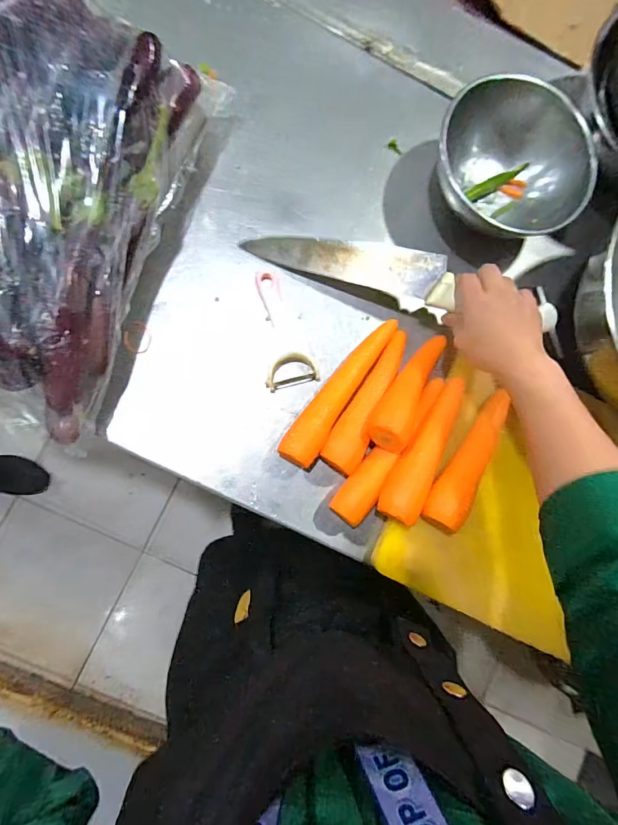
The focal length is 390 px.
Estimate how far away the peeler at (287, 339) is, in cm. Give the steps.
Edges: (264, 272), (294, 385)
Physical size ≈ 13.8 cm
Size in the image = √((294 - 264)² + (385 - 272)²) = 117 px
Depth = focal length × physical size / size in the image = 390 × 13.8 / 117 = 46.0 cm
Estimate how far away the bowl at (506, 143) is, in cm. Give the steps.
Edges: (518, 74), (519, 239)
Physical size ≈ 20.0 cm
Size in the image = √((519 - 518)² + (239 - 74)²) = 165 px
Depth = focal length × physical size / size in the image = 390 × 20.0 / 165 = 47.3 cm
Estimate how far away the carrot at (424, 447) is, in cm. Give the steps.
Edges: (458, 377), (394, 519)
Physical size ≈ 17.0 cm
Size in the image = √((458 - 394)² + (519 - 377)²) = 156 px
Depth = focal length × physical size / size in the image = 390 × 17.0 / 156 = 42.5 cm
